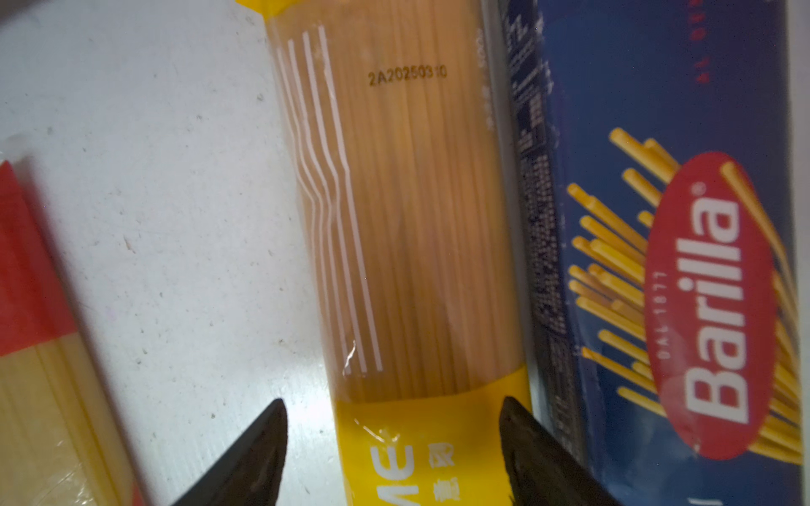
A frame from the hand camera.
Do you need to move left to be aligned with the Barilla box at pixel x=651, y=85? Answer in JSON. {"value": false}
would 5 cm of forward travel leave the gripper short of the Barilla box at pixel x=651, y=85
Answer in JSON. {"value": false}
